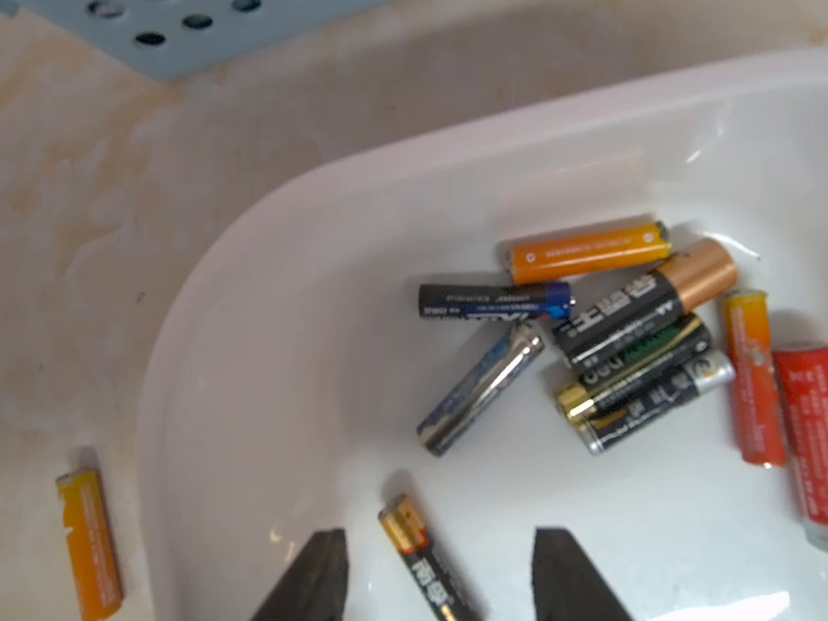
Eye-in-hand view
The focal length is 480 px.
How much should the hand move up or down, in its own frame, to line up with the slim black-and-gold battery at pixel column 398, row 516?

down by 0.031 m

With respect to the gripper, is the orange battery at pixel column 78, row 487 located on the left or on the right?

left

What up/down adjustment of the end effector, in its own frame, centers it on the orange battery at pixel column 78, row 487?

down by 0.032 m

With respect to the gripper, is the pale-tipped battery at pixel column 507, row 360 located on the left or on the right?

right

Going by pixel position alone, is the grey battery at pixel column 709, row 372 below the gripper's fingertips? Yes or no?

no

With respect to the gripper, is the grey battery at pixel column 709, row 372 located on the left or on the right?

right

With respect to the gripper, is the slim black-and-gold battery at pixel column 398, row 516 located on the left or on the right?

left

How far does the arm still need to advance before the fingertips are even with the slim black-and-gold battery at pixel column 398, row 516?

approximately 0.033 m

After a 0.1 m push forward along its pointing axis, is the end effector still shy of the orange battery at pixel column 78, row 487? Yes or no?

no

